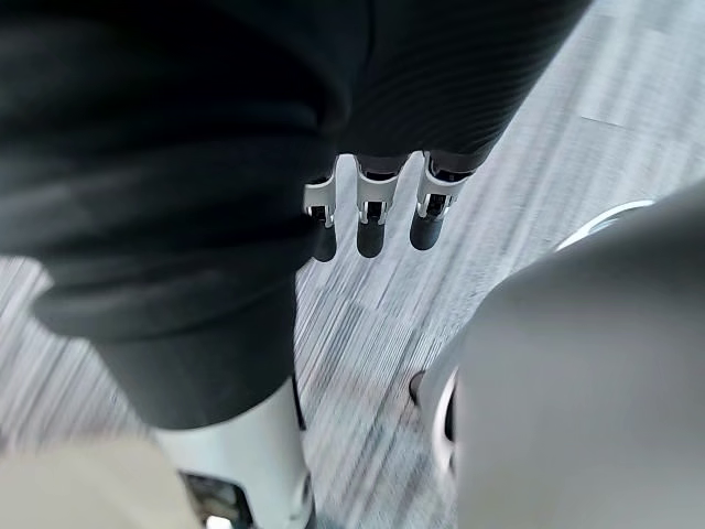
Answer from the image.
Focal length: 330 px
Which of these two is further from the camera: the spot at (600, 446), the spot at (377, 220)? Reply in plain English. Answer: The spot at (377, 220).
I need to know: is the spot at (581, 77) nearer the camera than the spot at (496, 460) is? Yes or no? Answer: No
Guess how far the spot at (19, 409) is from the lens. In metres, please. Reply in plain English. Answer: The camera is 0.705 meters from the spot at (19, 409).
